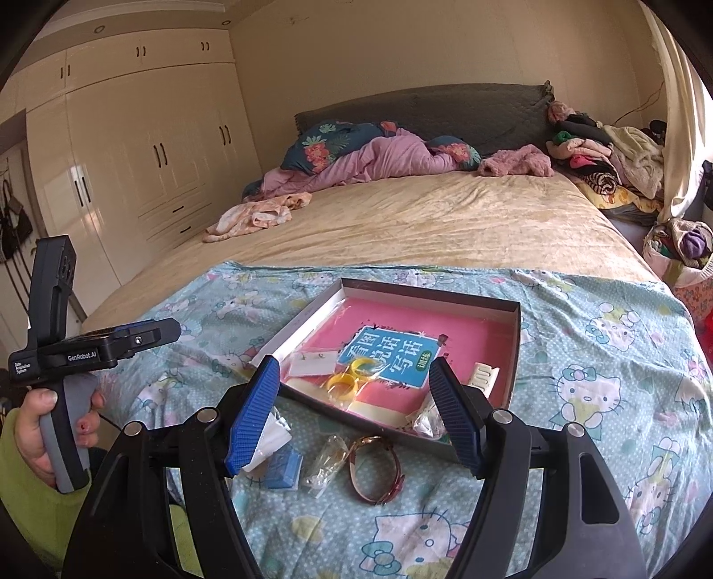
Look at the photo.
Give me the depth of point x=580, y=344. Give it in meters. 0.270 meters.
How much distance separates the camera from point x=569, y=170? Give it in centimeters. 110.9 centimeters.
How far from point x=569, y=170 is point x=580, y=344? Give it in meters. 1.494 meters.
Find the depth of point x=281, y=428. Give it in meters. 0.264 meters.
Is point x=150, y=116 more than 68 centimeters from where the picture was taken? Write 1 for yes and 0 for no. 1
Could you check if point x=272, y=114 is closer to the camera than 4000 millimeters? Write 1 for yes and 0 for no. 1
